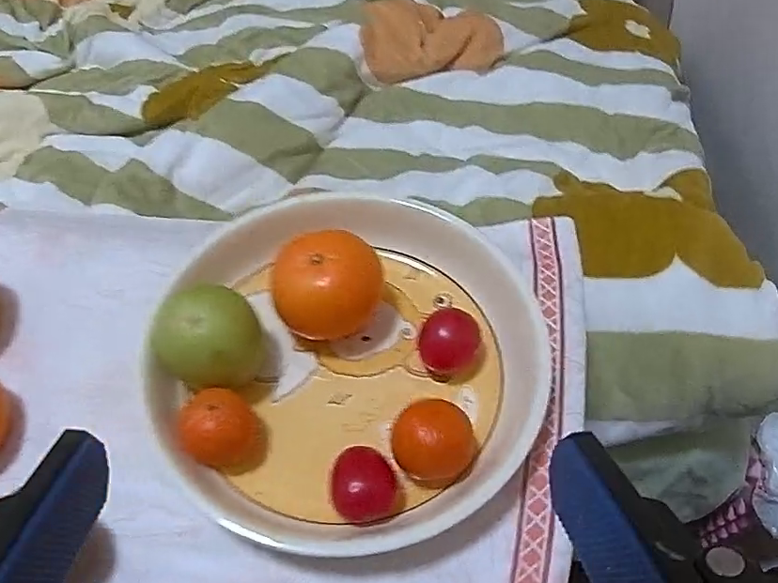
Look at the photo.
**Suppose a detector swapped the horizontal pixel positions of the green apple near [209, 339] and the orange near [329, 275], with x growing rightward. Would the x-value it gives the orange near [329, 275] be too large or too small?**
Too small.

**To tow the green apple closer to the centre of the photo, which side of it should the rope be tied to, left or right?**
Right.

